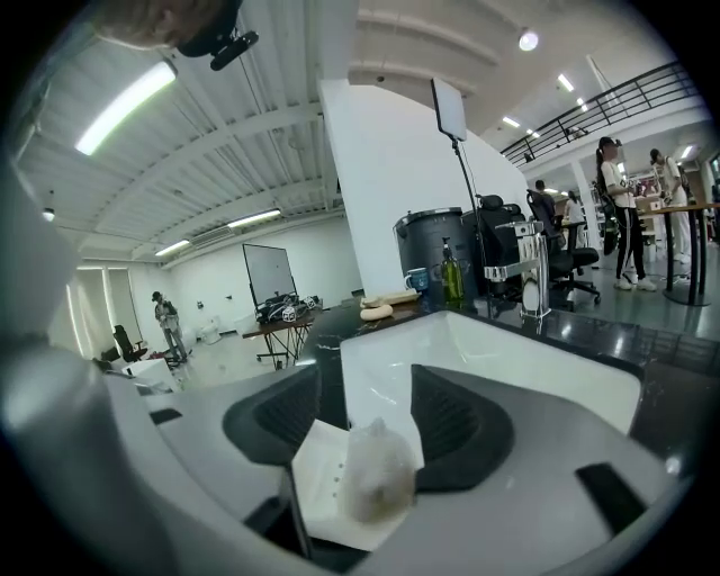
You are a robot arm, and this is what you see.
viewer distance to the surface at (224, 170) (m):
2.04
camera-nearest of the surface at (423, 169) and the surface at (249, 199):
surface at (423, 169)
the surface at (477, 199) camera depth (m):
1.44
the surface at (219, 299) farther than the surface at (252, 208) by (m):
0.55
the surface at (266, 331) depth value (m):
1.19
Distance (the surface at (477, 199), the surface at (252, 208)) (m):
4.05
